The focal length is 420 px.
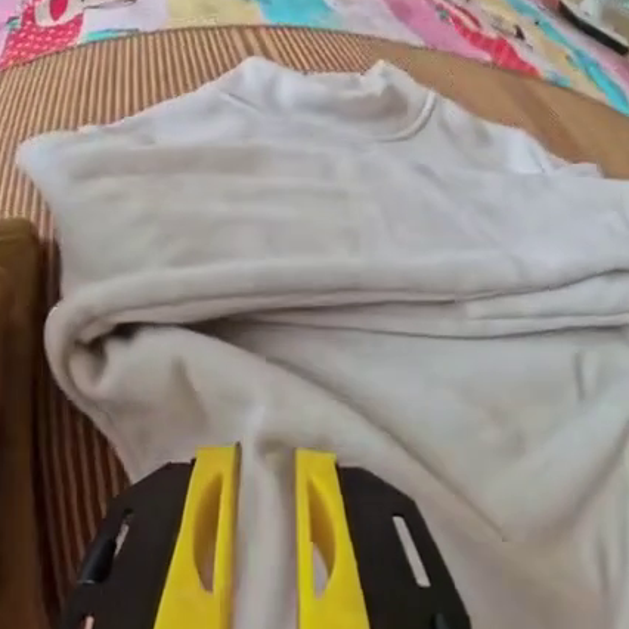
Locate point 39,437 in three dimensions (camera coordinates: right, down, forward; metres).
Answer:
(-0.138, 0.053, 0.174)

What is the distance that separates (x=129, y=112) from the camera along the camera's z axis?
1.010ft

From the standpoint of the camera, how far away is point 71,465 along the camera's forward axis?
16.9 cm

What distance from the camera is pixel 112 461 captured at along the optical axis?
17.5cm

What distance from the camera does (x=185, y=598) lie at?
6.2 cm

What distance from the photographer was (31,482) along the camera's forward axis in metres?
0.159

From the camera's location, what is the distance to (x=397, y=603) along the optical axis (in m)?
0.066

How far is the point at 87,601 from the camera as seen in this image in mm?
58

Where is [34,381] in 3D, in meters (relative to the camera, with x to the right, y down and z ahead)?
(-0.146, 0.026, 0.187)

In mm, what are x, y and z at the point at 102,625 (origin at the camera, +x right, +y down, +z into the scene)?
(-39, 53, 53)

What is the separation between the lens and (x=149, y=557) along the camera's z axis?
0.070 meters

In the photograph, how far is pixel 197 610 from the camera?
60 mm
